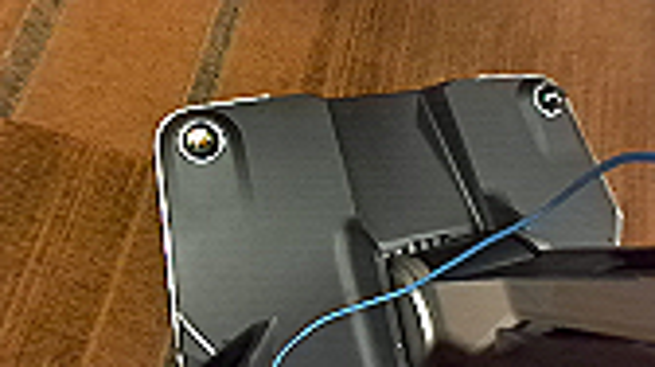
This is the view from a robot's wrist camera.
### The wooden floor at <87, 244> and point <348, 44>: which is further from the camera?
Point <348, 44>

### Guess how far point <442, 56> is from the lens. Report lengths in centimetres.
89.5 cm

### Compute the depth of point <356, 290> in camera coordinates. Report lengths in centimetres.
40.7 cm

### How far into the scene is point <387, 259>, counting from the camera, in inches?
16.8 in

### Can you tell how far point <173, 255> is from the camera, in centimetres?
38.7 cm

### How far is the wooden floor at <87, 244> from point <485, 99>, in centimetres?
71.4 cm

